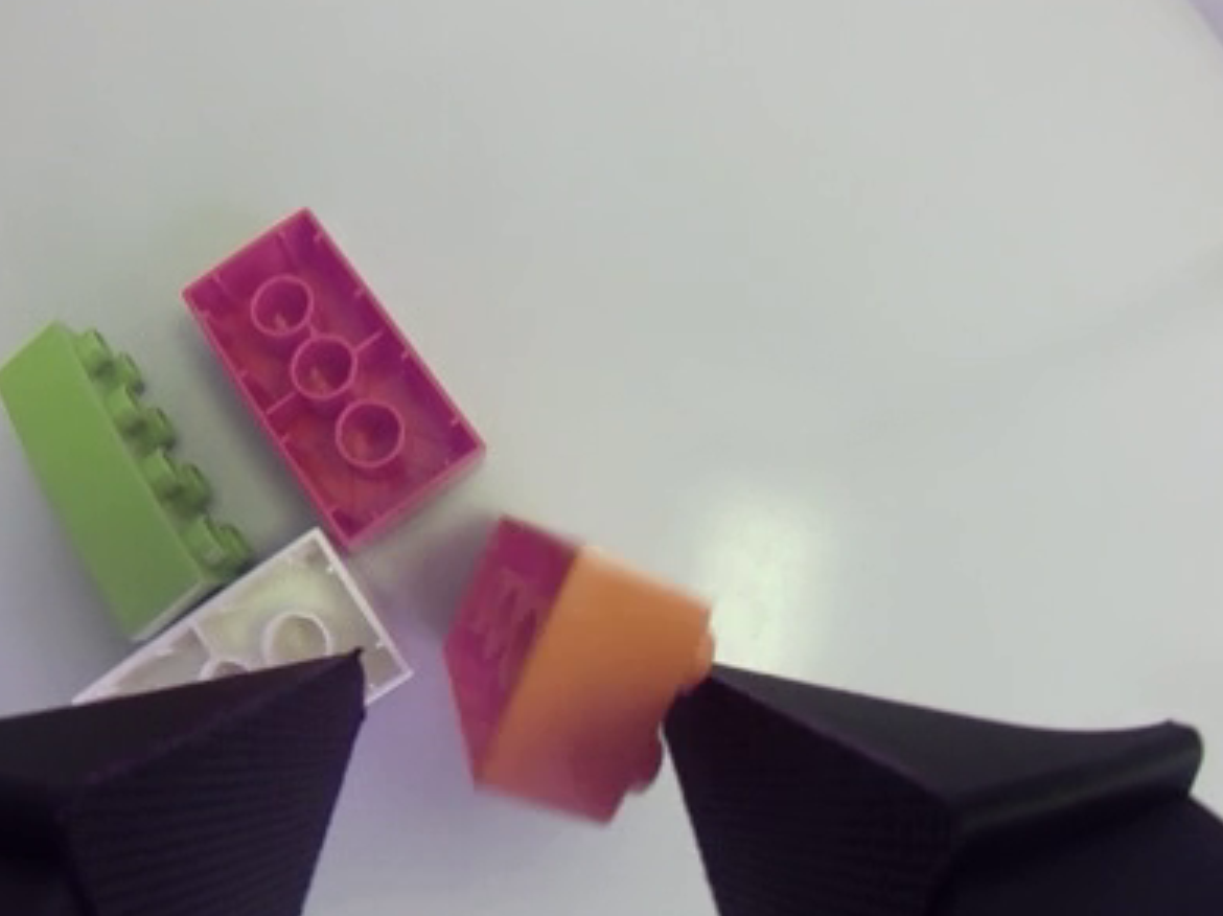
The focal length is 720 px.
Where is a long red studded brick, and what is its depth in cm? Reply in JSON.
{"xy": [330, 378], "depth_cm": 13.6}
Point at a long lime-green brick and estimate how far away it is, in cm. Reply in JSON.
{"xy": [120, 481], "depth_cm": 11.4}
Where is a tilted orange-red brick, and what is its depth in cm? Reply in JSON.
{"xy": [569, 685], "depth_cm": 9.4}
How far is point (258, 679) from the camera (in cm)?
9.7
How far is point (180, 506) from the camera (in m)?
0.121
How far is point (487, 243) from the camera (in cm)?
15.7
